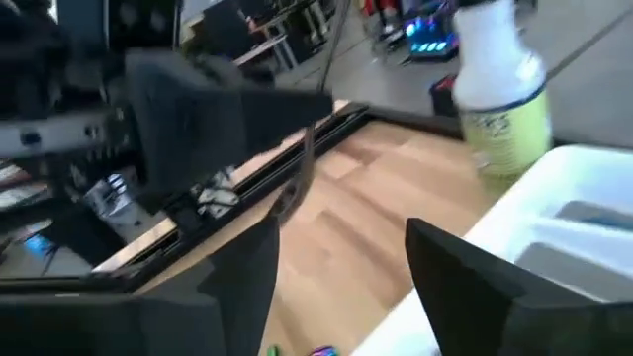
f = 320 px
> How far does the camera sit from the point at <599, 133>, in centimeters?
approx. 160.6 centimeters
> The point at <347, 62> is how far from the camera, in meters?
approx. 4.651 meters
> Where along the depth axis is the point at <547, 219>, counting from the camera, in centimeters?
approx. 27.0 centimeters
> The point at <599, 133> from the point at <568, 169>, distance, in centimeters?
approx. 181.4 centimeters
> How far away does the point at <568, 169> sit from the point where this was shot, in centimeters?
approx. 27.5 centimeters
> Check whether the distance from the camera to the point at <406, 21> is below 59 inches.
no
